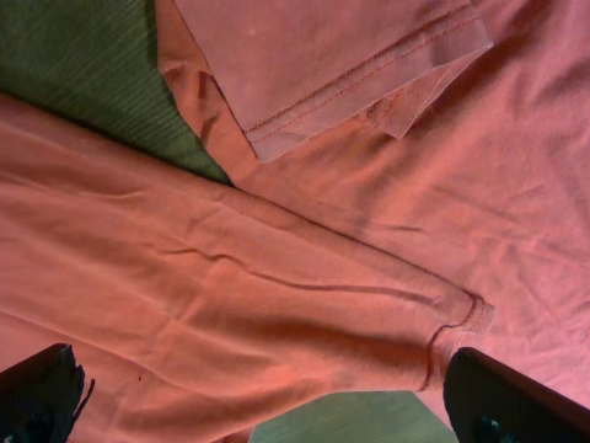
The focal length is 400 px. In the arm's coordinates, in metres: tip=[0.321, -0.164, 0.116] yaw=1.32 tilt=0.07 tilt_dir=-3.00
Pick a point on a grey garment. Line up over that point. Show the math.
Grey garment: pixel (62, 53)
Going straight down, the gripper lands at: (269, 203)
Offset right in the picture: about -0.098 m
Offset up in the picture: about 0.073 m
Picture right, in the arm's axes = (cos(yaw), sin(yaw)) = (cos(1.32), sin(1.32)) = (0.248, 0.969)
Picture up, in the arm's axes = (-sin(yaw), cos(yaw)) = (-0.969, 0.248)
Move = offset right * picture right + offset up * picture up = -0.098 * (0.248, 0.969) + 0.073 * (-0.969, 0.248) = (-0.095, -0.077) m
Target = tip + move = (0.321, -0.164) + (-0.095, -0.077) = (0.226, -0.241) m
Length of the move = sqrt((-0.095)^2 + (-0.077)^2) = 0.122 m
Lined up before the move (within 0.02 m)? 0.122 >= 0.02, so no
